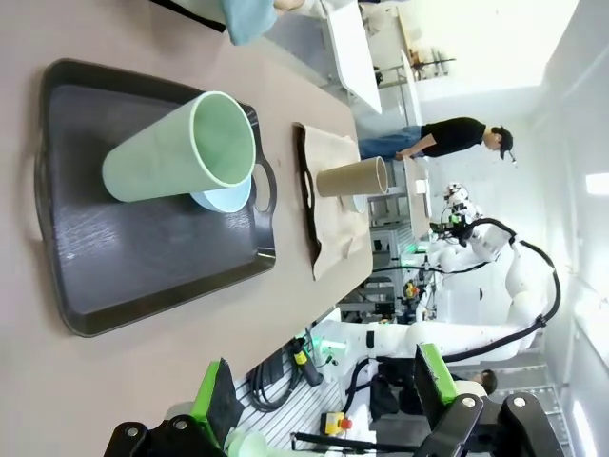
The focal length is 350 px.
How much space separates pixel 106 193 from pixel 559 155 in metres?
4.316

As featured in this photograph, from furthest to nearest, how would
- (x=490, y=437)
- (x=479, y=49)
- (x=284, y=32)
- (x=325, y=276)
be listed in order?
(x=479, y=49) → (x=284, y=32) → (x=325, y=276) → (x=490, y=437)

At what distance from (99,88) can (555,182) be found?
4.538 meters

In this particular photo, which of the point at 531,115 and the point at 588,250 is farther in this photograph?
the point at 531,115

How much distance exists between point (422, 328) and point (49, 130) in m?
1.055

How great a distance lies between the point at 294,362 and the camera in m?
0.954

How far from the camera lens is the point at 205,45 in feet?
1.653

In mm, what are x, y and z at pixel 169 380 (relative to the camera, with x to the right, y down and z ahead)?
(-175, 189, 399)

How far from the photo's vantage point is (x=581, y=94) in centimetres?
229.4

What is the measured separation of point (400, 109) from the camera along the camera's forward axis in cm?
388.8

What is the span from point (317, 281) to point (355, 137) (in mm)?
602

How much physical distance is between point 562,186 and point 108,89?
14.162ft

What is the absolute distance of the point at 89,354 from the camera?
0.994ft

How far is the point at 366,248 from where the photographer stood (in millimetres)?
1172

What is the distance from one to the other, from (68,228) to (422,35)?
4.872 m

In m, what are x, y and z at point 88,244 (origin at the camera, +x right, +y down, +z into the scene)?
(-0.228, 0.010, 0.315)

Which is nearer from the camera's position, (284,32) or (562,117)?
(284,32)

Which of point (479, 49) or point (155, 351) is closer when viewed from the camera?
point (155, 351)

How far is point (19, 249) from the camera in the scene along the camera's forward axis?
245 millimetres

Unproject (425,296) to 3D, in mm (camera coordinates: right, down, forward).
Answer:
(991, 509, 2684)

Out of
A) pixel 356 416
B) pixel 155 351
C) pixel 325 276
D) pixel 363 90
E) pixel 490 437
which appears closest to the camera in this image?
pixel 490 437

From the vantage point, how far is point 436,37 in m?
3.860

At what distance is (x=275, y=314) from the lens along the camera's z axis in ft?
2.084
